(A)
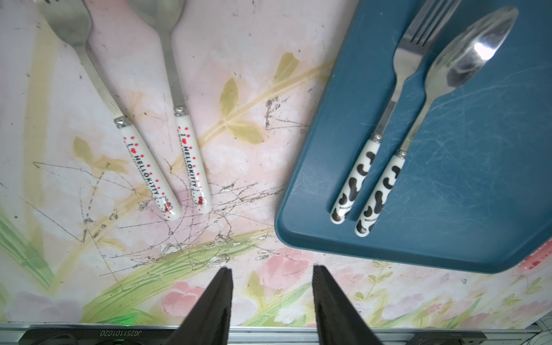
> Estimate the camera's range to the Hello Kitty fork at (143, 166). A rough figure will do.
About 14 cm.
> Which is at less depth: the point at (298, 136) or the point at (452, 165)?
The point at (298, 136).
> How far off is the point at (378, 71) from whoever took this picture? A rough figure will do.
About 14 cm.
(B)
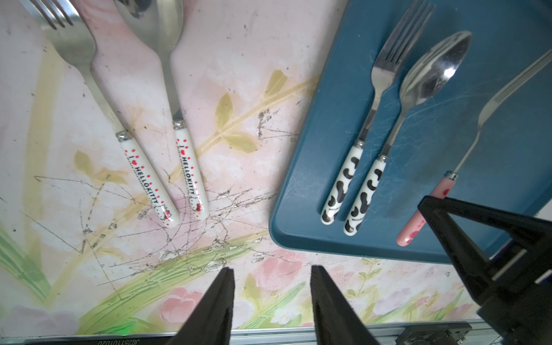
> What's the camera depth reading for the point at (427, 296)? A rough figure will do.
About 36 cm.
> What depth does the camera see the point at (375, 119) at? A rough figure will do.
About 17 cm.
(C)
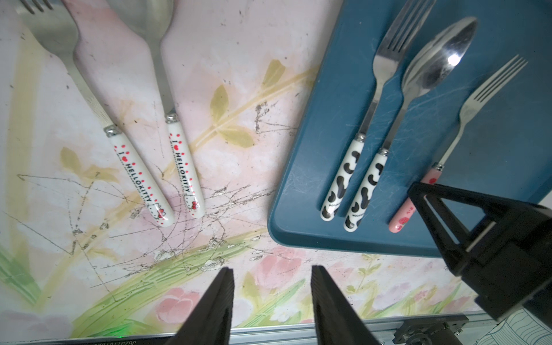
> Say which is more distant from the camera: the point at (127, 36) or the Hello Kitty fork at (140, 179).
The Hello Kitty fork at (140, 179).
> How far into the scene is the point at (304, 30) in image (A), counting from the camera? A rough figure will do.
About 13 cm.
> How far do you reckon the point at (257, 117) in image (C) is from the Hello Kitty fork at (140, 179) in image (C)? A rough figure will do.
About 10 cm.
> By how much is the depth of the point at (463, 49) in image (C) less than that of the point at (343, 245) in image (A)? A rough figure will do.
9 cm.
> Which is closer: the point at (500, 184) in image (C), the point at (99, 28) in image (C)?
The point at (99, 28) in image (C).
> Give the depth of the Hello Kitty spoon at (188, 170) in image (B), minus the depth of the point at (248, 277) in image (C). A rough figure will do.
-8 cm.
